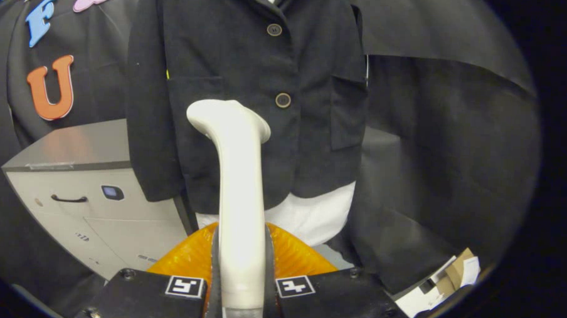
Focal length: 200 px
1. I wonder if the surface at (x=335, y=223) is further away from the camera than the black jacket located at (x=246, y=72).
Yes
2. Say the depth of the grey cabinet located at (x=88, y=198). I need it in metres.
0.248 m
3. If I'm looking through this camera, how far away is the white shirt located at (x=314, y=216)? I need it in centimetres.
41.0 cm
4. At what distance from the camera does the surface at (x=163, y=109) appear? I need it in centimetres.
23.6 cm
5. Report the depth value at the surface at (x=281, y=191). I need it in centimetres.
33.9 cm
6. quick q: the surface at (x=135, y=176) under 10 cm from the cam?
No
